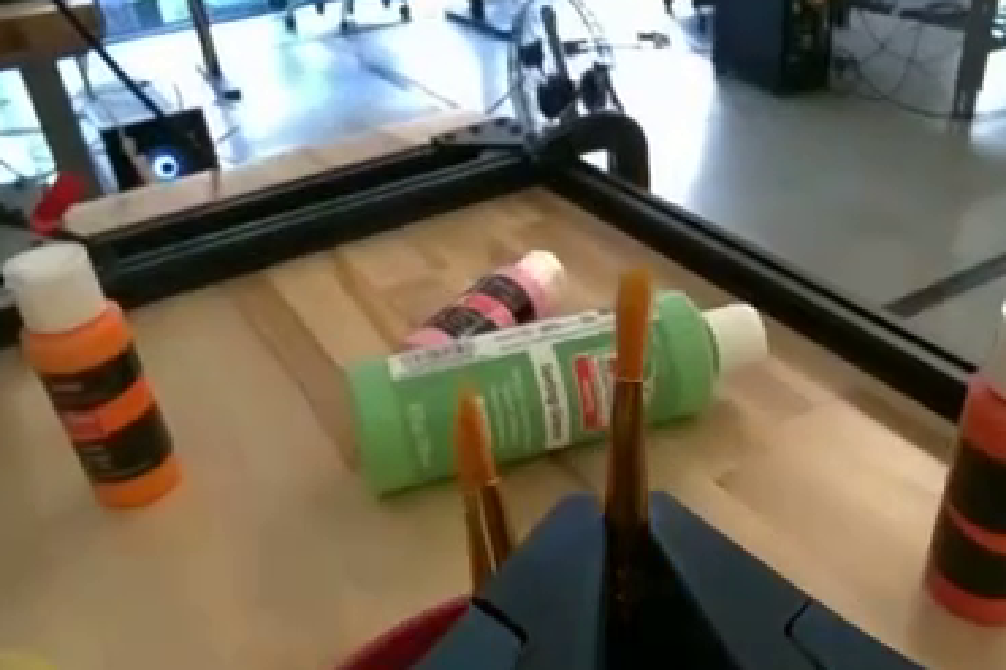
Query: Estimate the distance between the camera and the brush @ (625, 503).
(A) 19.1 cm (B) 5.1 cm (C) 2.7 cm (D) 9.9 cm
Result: D
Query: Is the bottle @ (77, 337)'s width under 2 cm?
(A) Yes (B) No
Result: B
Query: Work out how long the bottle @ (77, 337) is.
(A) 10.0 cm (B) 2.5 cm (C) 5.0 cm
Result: A
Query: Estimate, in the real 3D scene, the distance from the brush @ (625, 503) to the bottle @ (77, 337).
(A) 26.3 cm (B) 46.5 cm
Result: A
